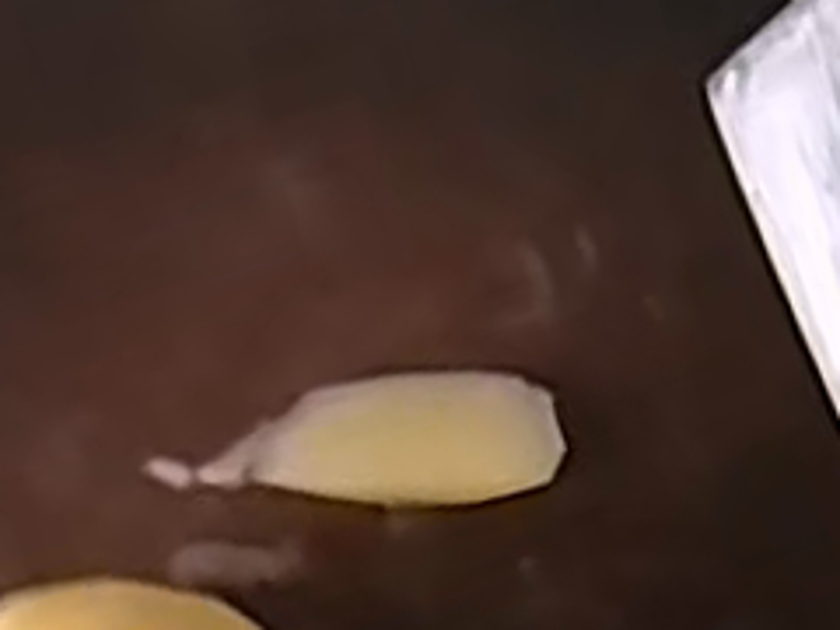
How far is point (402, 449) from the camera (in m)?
0.31
